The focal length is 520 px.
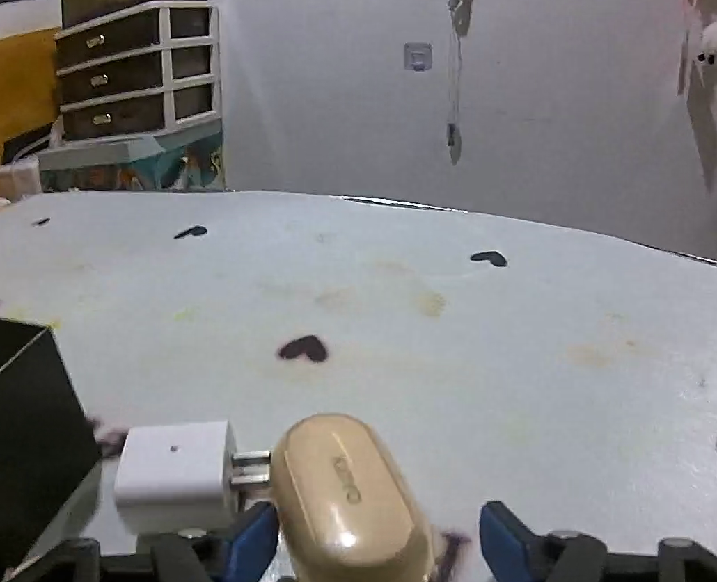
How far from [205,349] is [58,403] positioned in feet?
0.357

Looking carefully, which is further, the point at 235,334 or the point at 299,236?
the point at 299,236

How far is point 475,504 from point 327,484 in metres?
0.069

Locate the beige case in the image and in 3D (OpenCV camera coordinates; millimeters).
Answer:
(353, 513), at (-2, 62, 136)

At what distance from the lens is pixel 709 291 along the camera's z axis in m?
0.340

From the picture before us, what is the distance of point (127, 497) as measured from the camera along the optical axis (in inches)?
6.23

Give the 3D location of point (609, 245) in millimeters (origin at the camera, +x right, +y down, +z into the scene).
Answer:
(213, -46, 409)

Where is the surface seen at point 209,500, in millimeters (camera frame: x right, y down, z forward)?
(-52, 69, 160)

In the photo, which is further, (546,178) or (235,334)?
(546,178)

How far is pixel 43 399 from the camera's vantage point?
172 mm

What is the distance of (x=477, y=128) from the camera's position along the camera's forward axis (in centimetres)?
98.0

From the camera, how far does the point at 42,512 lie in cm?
16.9

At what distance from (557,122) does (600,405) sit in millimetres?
824

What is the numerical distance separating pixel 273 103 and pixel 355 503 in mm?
1110

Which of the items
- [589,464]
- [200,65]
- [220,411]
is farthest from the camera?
[200,65]

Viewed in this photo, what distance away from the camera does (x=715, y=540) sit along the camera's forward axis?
0.152 m

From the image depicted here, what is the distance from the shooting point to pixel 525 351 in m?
0.273

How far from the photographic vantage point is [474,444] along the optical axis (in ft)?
0.693
